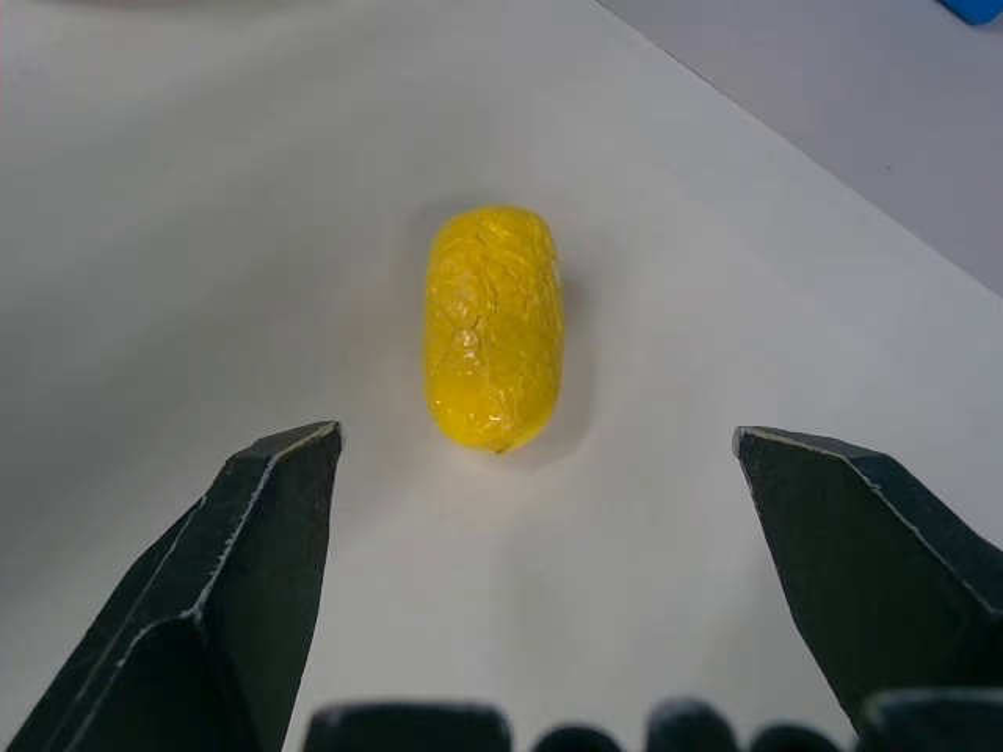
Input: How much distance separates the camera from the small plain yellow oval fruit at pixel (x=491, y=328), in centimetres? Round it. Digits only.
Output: 18
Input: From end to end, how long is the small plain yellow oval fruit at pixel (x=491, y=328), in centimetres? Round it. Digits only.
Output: 8
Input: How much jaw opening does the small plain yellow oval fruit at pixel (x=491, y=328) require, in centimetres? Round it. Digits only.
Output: 4
